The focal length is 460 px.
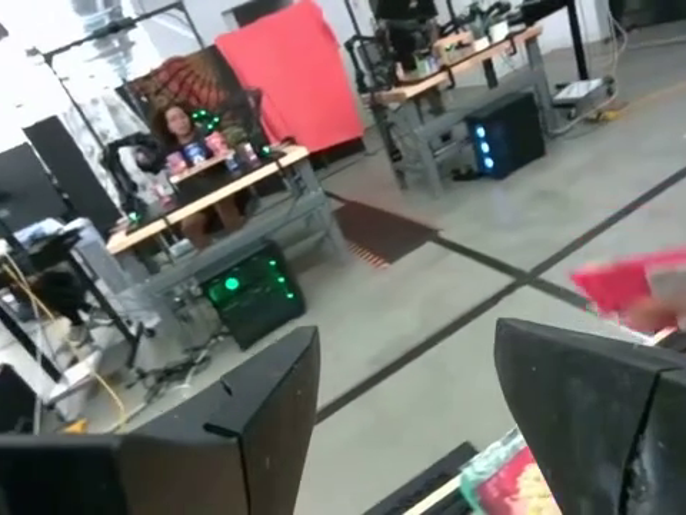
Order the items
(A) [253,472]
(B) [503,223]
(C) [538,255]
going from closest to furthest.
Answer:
(A) [253,472] < (C) [538,255] < (B) [503,223]

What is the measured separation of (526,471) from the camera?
0.42 meters

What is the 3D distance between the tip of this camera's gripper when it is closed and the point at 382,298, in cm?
232.0

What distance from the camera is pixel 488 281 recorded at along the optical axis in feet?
7.13

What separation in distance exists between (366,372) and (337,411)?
0.21 m

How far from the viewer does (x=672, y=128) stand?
2.73 meters

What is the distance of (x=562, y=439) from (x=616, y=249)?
87.79 inches

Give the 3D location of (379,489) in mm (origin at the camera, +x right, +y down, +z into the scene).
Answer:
(116, 732, 1440)

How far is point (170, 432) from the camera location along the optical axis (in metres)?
0.06

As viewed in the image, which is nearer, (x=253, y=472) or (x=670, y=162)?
(x=253, y=472)

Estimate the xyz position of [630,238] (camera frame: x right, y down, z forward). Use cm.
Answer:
(128.4, -8.6, 200.0)

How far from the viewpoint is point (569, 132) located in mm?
3300

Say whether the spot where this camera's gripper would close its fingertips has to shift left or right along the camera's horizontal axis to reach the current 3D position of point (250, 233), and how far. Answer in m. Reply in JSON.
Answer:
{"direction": "left", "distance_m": 0.471}

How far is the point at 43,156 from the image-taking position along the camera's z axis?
206.4cm

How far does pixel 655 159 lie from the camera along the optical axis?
8.194ft

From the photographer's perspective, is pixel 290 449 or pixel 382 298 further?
pixel 382 298

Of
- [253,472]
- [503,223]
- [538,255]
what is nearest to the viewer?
[253,472]

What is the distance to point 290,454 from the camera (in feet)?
0.27

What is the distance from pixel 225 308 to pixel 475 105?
1988 millimetres

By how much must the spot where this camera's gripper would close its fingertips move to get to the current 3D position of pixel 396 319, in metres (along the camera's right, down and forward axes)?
(0.243, 0.276, 2.086)

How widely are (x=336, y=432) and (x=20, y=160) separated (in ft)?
5.88

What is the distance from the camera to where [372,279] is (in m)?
2.62

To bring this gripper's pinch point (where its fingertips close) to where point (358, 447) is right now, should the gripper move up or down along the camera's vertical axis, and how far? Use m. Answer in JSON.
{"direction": "down", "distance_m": 0.648}

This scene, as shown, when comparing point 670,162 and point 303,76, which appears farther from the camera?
point 303,76

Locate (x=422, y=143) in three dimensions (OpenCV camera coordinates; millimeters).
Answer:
(495, -705, 2865)

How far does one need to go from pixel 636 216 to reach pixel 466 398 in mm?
1272

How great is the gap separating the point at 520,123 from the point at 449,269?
1.19 m
